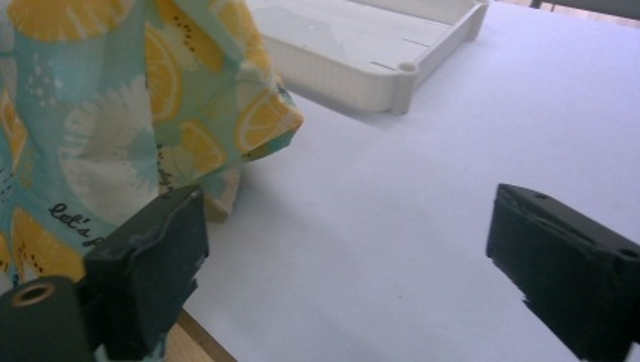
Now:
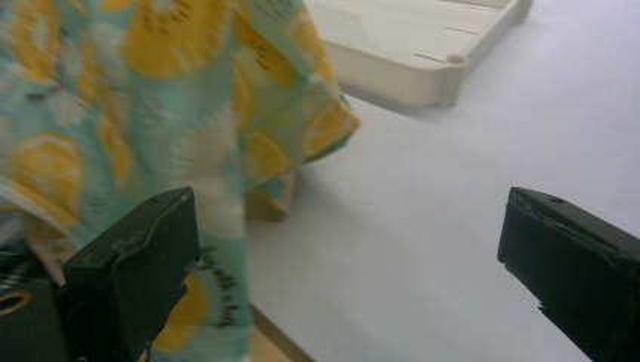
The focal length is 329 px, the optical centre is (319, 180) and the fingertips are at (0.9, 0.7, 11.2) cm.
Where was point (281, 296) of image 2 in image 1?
[217, 299]
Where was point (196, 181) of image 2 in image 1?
[96, 162]
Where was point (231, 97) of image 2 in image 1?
[144, 73]
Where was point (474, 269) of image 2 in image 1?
[421, 272]
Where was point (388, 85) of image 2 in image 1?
[342, 88]
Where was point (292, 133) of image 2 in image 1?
[226, 125]
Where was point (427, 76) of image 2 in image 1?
[380, 82]
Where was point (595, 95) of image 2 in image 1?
[535, 112]
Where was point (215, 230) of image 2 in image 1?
[121, 219]
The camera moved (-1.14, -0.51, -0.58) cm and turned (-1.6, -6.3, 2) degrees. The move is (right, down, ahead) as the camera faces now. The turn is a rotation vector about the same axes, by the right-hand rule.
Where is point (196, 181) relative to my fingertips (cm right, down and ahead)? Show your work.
Match in image 1: (96, 162)
Lens distortion: small
Without the rotation = (96, 162) rotated by (1.6, 6.3, -2) degrees = (144, 161)
Disparity in x = 144 − 196 = -52 px
Pixels from centre = 144 − 319 = -175 px
Depth = (focal length × move right − pixels from centre × move ahead) / disparity = (329 × (-1.14) − (-175) × (-0.58)) / (-52) = (-375.06 − 101.5) / (-52) = -476.56 / (-52) = 9.2 cm
Right of the camera = (x − centre x) × depth / focal length = (196 − 319) × 9.2 / 329 = -3.4 cm
Down from the camera = (y − centre y) × depth / focal length = (181 − 180) × 9.2 / 329 = 0.0 cm
Offset = (right, down, depth) − fingertips = (-3.4, 0.0, 9.2) − (0.9, 0.7, 11.2) = (-4.3, -0.7, -2.0) cm
If I closed now, would that point be between the fingertips? maybe
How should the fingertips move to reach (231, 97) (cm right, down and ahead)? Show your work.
Match in image 1: (144, 73)
Lens distortion: small
Without the rotation = (144, 73) rotated by (1.6, 6.3, -2) degrees = (183, 74)
Disparity in x = 183 − 231 = -48 px
Pixels from centre = 183 − 319 = -136 px
Depth = (focal length × move right − pixels from centre × move ahead) / disparity = (329 × (-1.14) − (-136) × (-0.58)) / (-48) = (-375.06 − 78.88) / (-48) = -453.94 / (-48) = 9.5 cm
Right of the camera = (x − centre x) × depth / focal length = (231 − 319) × 9.5 / 329 = -2.5 cm
Down from the camera = (y − centre y) × depth / focal length = (97 − 180) × 9.5 / 329 = -2.4 cm
Offset = (right, down, depth) − fingertips = (-2.5, -2.4, 9.5) − (0.9, 0.7, 11.2) = (-3.4, -3.1, -1.7) cm
If I closed now, would that point be between the fingertips? no
